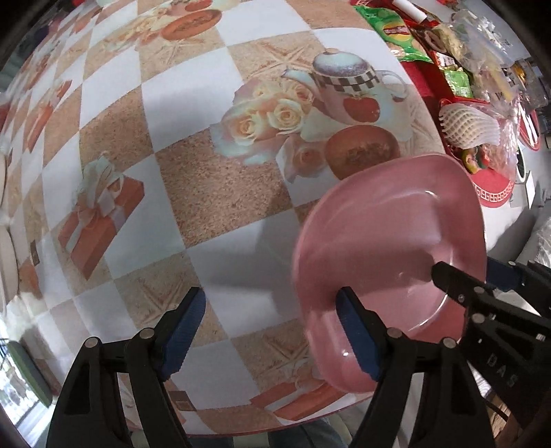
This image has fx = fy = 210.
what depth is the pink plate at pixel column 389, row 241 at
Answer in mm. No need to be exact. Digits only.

115

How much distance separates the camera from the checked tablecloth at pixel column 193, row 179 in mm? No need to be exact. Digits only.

114

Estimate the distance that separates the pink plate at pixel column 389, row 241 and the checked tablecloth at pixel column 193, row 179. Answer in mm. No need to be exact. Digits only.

123

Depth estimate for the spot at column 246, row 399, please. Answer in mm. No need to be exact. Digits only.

131

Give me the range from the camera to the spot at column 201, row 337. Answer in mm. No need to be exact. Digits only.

124

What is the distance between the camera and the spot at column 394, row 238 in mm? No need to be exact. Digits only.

115

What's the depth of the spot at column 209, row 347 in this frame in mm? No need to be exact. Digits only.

125

